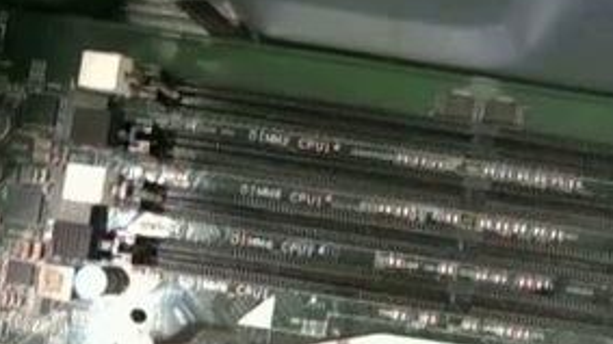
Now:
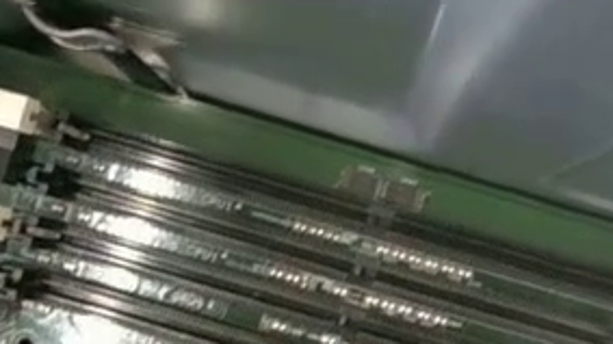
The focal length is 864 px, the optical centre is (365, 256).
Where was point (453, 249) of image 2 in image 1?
[561, 161]
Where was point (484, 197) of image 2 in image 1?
[584, 105]
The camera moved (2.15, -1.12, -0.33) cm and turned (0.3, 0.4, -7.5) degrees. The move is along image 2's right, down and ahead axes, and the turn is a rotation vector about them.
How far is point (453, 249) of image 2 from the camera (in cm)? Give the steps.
Match in image 1: (561, 161)
Lens distortion: small
Corrected for the turn = (561, 161) rotated by (-0.3, -0.4, 7.5) degrees = (565, 192)
Parallax in x = 565 - 453 = 112 px
Pixels from centre = 565 - 365 = 200 px
Depth = (focal length * move right - pixels from centre * move ahead) / parallax = (864 * 2.15 - 200 * (-0.33)) / 112 = (1857.6 - (-66)) / 112 = 1923.6 / 112 = 17.2 cm
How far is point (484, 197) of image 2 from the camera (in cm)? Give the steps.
Match in image 1: (584, 105)
Lens distortion: small
Corrected for the turn = (584, 105) rotated by (-0.3, -0.4, 7.5) degrees = (595, 139)
Parallax in x = 595 - 484 = 111 px
Pixels from centre = 595 - 365 = 230 px
Depth = (focal length * move right - pixels from centre * move ahead) / parallax = (864 * 2.15 - 230 * (-0.33)) / 111 = (1857.6 - (-75.9)) / 111 = 1933.5 / 111 = 17.4 cm
